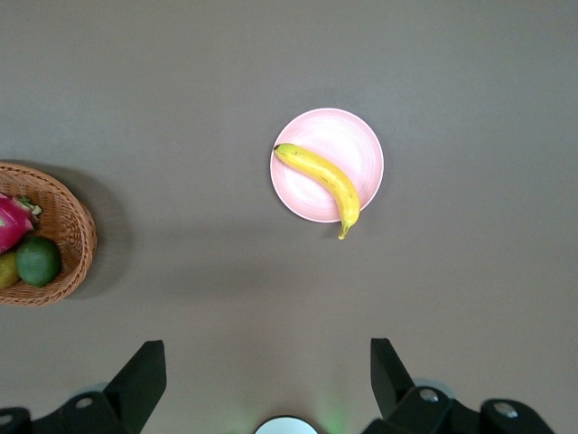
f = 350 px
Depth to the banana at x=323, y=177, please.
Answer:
~0.600 metres
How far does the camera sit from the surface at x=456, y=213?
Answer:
~0.644 metres
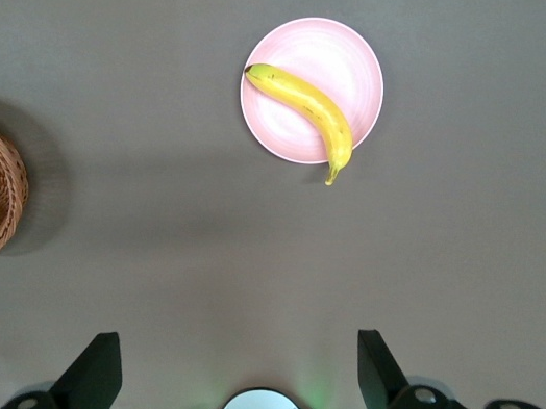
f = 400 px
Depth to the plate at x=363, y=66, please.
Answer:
~0.558 metres
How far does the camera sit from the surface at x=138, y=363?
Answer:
~0.707 metres
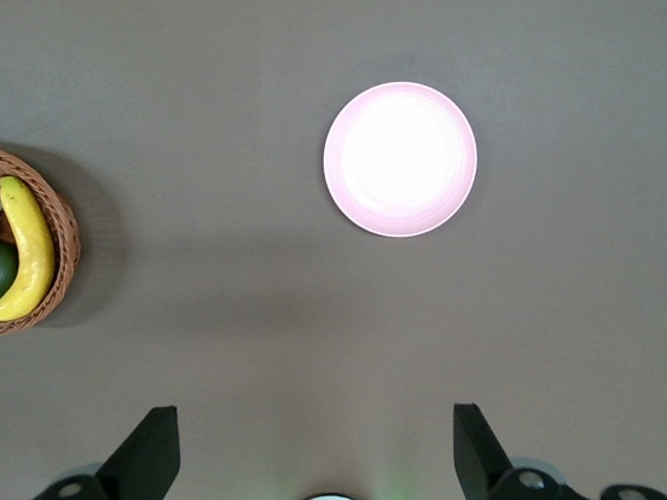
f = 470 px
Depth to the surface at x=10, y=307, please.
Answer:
~0.593 metres
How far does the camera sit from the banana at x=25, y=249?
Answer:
~0.586 metres
